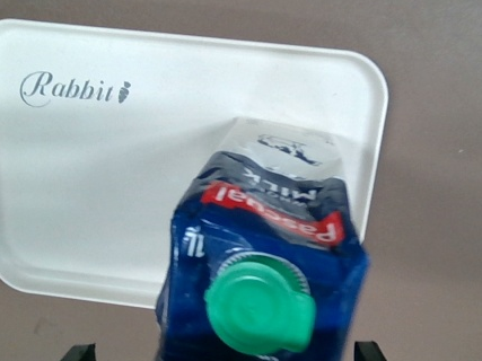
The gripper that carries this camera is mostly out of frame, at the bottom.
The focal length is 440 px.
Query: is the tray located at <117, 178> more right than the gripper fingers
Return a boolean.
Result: false
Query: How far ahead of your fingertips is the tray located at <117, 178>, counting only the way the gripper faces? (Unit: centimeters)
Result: 19.3 centimeters
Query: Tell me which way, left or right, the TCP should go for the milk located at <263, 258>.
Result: right
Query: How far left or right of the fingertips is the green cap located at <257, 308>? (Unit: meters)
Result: 0.012 meters right
